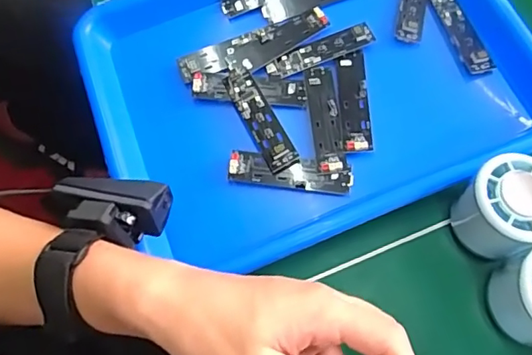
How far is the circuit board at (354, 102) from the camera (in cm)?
41.2
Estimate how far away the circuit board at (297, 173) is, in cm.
39.1
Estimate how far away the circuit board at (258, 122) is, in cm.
40.5
